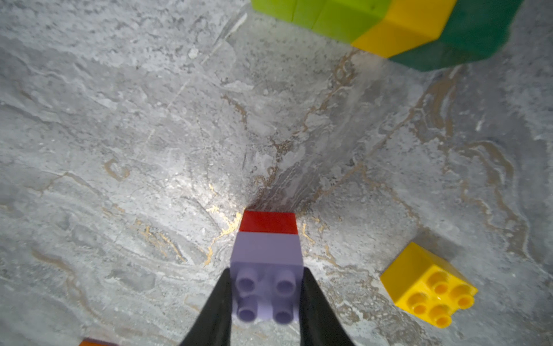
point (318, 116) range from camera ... 4.0 inches
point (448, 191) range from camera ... 4.4 inches
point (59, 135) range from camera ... 4.3 inches
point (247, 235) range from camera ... 3.8 inches
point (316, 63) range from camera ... 3.7 inches
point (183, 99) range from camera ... 4.0 inches
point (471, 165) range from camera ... 4.2 inches
